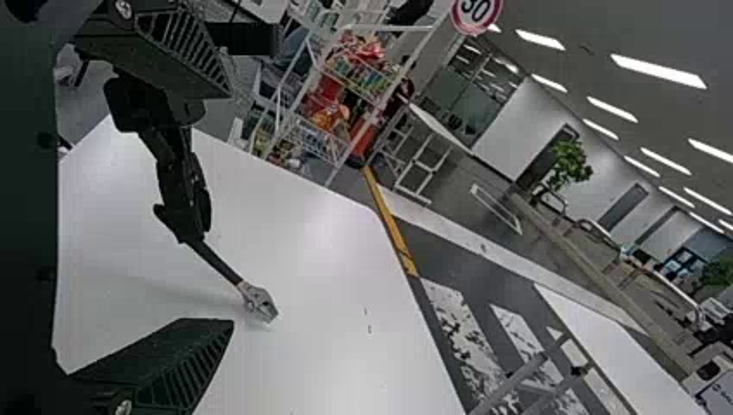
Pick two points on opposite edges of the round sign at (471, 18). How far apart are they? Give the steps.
Real size ≈ 37.9 cm
Endpoints: (452, 18), (497, 18)
Apparent size = 497 − 452 = 45 px
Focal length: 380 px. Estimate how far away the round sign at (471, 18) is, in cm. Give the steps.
Depth = focal length × real size ÷ apparent size = 380 × 37.9 ÷ 45 = 320.0 cm
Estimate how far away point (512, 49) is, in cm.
604.3
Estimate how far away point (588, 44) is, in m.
4.833
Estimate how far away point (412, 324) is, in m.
0.648
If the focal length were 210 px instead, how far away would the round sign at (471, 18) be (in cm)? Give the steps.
Depth = focal length × real size ÷ apparent size = 210 × 37.9 ÷ 45 = 176.9 cm
